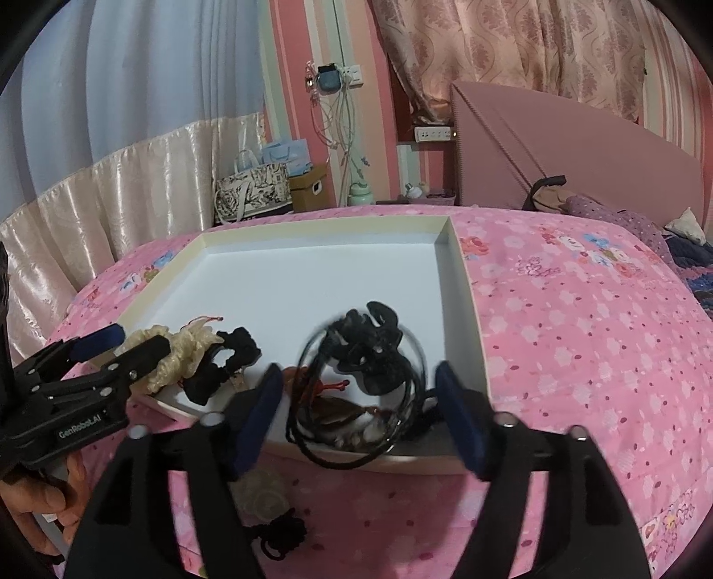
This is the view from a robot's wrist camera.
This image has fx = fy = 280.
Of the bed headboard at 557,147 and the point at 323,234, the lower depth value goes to the point at 323,234.
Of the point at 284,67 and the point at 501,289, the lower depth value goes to the point at 501,289.
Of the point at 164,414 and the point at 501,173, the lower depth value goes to the point at 164,414.
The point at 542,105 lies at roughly 27.3 in from the camera.
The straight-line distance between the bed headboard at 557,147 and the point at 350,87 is 33.6 in.
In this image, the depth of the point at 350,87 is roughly 33.3 in.
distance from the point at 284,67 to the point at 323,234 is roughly 40.1 in
